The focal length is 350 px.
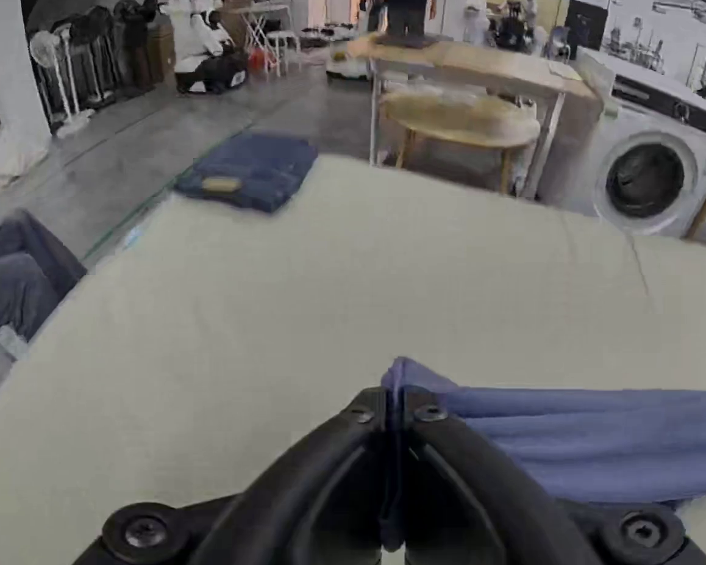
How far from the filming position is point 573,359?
0.434 meters

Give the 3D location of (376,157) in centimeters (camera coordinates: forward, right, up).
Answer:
(166.5, 11.2, 62.9)

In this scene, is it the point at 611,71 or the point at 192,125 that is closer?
the point at 611,71

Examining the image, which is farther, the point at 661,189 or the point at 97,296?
the point at 661,189

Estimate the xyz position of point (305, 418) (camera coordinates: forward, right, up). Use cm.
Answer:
(38.8, -5.7, -15.9)

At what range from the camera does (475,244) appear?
598mm

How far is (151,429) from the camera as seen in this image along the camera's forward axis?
36.1 cm

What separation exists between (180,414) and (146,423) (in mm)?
47

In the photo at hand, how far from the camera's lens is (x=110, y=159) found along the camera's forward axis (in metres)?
2.065

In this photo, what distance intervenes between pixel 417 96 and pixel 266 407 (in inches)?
64.57

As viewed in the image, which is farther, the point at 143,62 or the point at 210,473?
the point at 143,62

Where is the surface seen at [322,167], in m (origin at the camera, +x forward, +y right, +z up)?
(0.760, -0.073, 0.260)

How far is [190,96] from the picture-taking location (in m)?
2.927

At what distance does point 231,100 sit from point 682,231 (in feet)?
11.267

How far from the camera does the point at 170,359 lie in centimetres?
42.6

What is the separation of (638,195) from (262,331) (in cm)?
145.5

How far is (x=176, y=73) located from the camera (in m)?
2.716

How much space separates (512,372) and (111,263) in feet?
2.188

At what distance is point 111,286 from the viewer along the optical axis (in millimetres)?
498

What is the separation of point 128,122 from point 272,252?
120.93 inches

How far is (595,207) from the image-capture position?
44.92 inches

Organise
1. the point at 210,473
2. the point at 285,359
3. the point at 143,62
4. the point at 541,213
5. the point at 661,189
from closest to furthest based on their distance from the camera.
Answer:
1. the point at 210,473
2. the point at 285,359
3. the point at 541,213
4. the point at 661,189
5. the point at 143,62

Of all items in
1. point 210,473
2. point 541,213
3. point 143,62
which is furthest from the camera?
point 143,62
